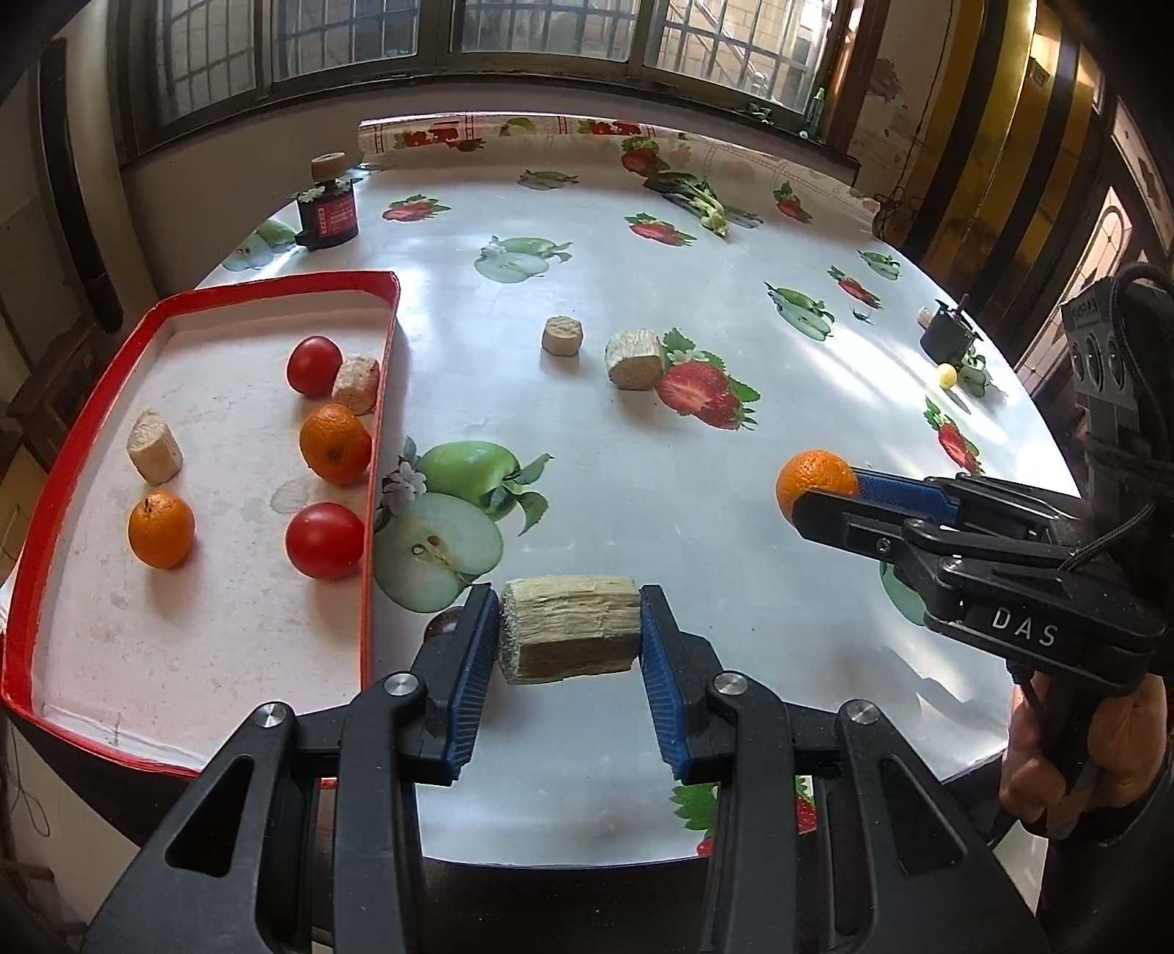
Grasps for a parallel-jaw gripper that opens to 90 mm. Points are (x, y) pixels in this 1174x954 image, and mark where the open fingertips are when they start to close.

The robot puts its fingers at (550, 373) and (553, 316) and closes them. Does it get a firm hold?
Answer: Yes

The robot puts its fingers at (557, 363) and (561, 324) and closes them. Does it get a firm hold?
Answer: Yes

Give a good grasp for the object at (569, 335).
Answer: [[527, 338], [597, 348]]

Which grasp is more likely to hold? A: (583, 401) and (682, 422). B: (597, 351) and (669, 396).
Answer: B

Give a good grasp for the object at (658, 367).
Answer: [[568, 363], [691, 382]]

